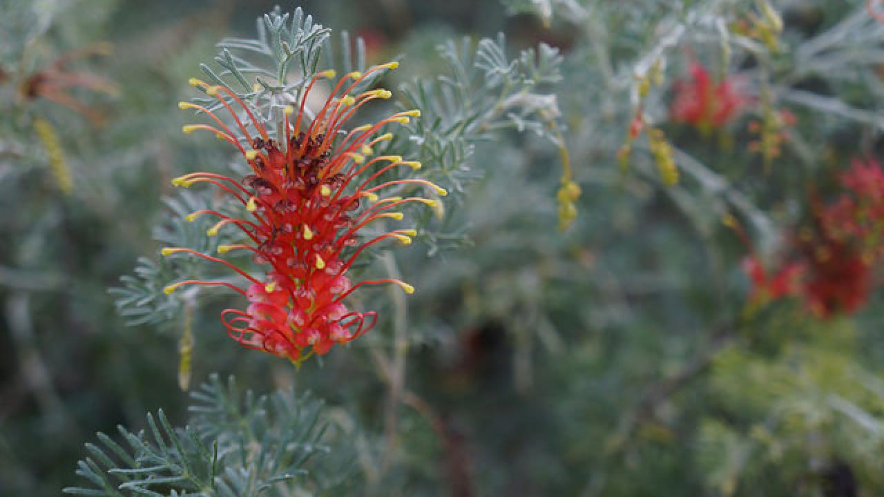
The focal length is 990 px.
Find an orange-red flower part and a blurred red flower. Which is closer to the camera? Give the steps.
Orange-red flower part: at (304, 217), depth ~ 33.9 cm
Blurred red flower: at (706, 100), depth ~ 49.2 cm
Comparison: 33.9 < 49.2
Closer: orange-red flower part
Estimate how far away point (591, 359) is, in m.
0.572
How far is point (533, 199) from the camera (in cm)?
54.4
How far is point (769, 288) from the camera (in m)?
0.505
